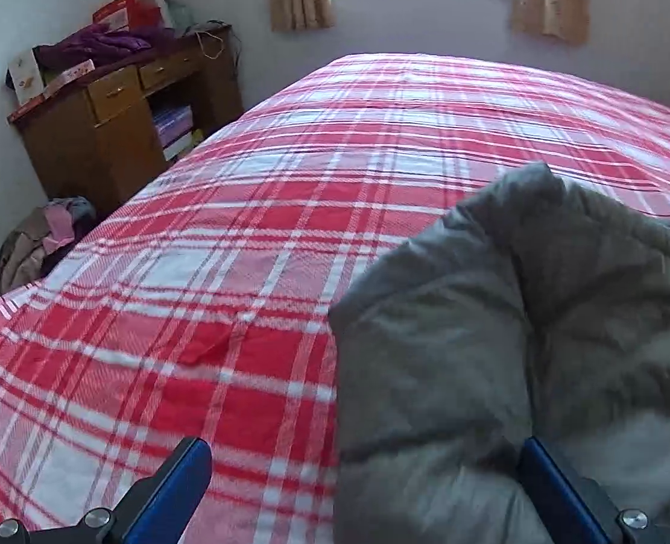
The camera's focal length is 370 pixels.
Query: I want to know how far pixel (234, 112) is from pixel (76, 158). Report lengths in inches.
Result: 40.1 inches
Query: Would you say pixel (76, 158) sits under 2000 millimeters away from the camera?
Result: yes
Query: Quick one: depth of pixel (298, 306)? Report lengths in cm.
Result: 23.0 centimeters
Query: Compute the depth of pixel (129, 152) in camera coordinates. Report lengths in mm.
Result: 1332 millimeters
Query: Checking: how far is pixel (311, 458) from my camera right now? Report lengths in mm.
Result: 157 millimeters
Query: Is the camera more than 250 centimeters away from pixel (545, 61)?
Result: no
